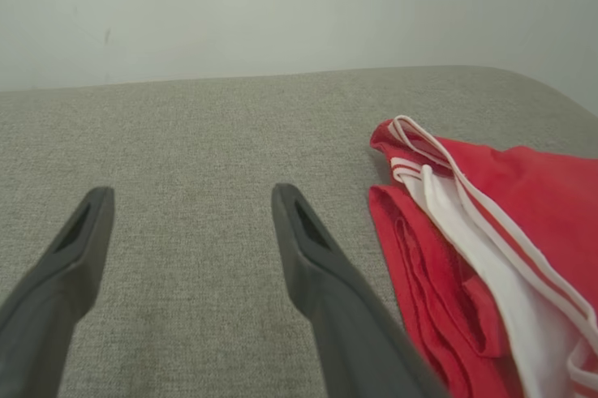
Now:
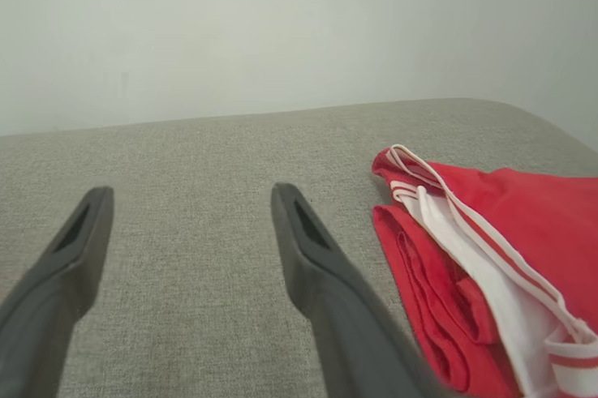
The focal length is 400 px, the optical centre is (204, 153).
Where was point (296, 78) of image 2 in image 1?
[293, 38]
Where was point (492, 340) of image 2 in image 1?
[501, 353]
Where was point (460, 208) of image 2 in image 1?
[471, 193]
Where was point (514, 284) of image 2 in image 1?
[530, 288]
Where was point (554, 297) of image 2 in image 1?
[584, 312]
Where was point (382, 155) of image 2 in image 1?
[383, 127]
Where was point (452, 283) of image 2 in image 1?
[457, 282]
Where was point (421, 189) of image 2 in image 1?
[426, 168]
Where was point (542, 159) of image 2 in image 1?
[559, 136]
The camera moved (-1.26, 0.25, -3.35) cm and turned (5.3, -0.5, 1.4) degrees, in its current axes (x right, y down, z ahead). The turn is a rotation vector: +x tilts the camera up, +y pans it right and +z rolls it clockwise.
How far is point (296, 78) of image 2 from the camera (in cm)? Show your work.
In image 1: (293, 38)
Lens distortion: small
With the camera's turn undone = (293, 38) rotated by (-5.3, 0.5, -1.4) degrees = (292, 75)
Shift in x = 292 - 296 = -4 px, too small to triangulate
Depth by eye ≈ 55.0 cm
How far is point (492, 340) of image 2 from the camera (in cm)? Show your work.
In image 1: (501, 353)
Lens distortion: too large to triangulate
Depth by eye ≈ 16.4 cm
